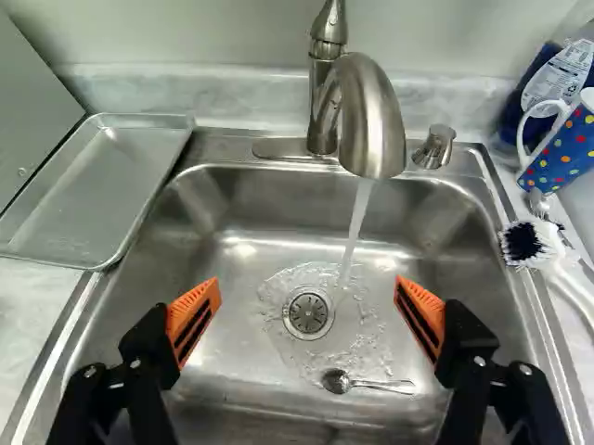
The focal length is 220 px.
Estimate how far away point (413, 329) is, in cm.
15.0
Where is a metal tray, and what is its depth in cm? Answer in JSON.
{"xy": [77, 215], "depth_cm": 35.2}
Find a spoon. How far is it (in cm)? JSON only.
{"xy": [337, 380], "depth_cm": 41.7}
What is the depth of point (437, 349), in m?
0.121
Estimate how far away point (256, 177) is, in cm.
42.3
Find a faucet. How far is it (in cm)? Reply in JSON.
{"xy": [349, 83], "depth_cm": 16.9}
